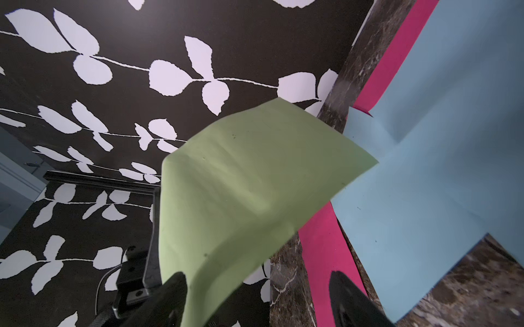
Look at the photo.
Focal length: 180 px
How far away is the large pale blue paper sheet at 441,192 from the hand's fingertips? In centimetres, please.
15.9
